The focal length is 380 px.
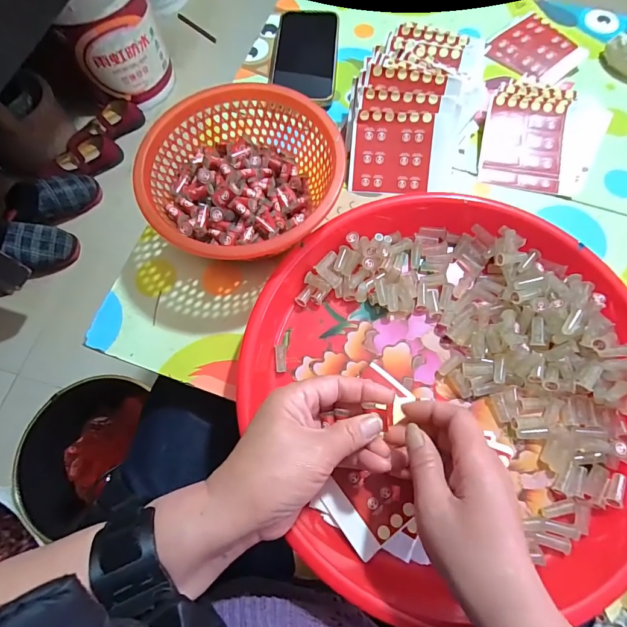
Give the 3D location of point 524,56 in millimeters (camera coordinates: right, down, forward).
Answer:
(252, -306, 447)

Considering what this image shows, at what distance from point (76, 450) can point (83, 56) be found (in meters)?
0.950

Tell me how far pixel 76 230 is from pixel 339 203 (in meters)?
0.914

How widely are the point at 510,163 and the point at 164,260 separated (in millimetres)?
375

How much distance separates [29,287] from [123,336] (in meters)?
0.781

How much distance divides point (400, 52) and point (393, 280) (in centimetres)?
25.1

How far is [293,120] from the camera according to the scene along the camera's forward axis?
36.5cm

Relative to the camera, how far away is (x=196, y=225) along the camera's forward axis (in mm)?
334

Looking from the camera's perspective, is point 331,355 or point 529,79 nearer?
point 331,355

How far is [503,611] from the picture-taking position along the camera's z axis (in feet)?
0.624

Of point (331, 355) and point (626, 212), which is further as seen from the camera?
point (626, 212)

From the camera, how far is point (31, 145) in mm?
972

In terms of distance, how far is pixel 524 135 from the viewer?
1.322 ft

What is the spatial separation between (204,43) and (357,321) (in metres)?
1.372

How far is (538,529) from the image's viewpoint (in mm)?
279

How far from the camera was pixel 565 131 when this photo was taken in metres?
0.399

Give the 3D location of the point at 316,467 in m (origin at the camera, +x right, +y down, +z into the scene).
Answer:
(0.002, 0.091, 0.226)

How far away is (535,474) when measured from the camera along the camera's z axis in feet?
0.990

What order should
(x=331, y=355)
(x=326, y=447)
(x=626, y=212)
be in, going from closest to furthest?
(x=326, y=447), (x=331, y=355), (x=626, y=212)

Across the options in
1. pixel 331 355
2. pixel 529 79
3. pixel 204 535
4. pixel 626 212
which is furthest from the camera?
pixel 529 79

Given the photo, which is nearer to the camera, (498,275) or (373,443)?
(373,443)

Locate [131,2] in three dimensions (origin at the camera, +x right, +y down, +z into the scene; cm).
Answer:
(-44.9, -76.6, 92.8)

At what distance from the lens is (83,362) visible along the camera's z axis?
1063 millimetres
